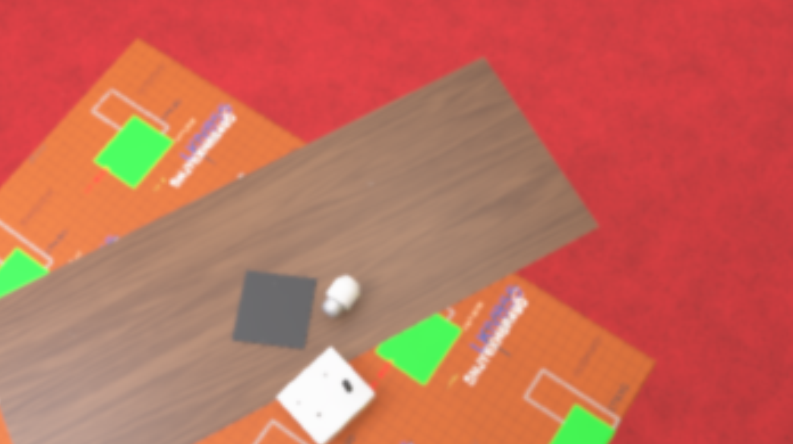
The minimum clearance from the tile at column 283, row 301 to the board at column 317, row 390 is 2.0cm.
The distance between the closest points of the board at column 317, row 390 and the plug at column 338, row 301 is 3.0cm.
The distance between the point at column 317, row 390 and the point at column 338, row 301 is 8.5cm.
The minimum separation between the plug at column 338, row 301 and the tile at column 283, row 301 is 1.4cm.
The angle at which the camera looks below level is 68°.
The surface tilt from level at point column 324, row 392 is 0°.
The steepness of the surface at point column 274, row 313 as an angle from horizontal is 0°.
